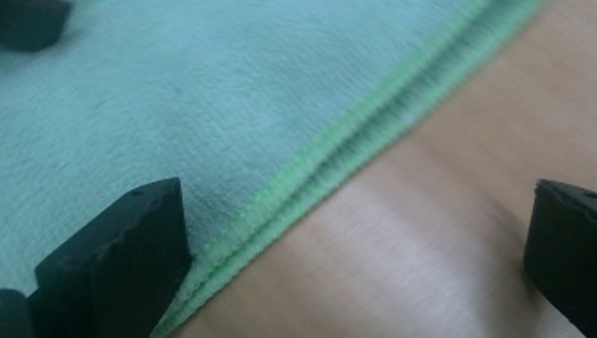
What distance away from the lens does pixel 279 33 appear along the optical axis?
0.124 m

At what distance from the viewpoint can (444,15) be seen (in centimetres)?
12.5

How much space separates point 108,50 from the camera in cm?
13.1

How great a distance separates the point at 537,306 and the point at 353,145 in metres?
0.062

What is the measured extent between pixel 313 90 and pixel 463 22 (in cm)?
5.5

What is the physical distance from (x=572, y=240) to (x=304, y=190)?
6.2 centimetres

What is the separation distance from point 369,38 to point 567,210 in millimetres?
78

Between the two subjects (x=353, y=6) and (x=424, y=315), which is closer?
(x=424, y=315)

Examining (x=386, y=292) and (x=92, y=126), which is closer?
(x=386, y=292)

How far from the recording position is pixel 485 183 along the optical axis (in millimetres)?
104

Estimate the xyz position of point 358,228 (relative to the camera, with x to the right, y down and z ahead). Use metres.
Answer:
(0.016, 0.016, 0.101)

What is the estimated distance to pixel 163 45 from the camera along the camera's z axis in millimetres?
126

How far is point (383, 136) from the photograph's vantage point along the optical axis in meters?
0.111

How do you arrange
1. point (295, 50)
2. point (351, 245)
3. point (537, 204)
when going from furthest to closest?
point (295, 50) → point (351, 245) → point (537, 204)

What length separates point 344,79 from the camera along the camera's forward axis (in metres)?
0.118

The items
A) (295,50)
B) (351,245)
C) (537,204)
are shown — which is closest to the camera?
(537,204)

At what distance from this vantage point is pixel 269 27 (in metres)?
0.126

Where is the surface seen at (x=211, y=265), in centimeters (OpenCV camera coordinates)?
(-2.2, 2.5, 10.0)

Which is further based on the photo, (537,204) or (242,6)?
(242,6)

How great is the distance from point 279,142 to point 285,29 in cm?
3.9

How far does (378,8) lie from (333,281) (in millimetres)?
88

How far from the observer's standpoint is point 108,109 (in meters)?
0.110

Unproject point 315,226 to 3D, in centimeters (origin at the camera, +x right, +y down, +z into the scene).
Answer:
(0.5, 1.5, 10.3)
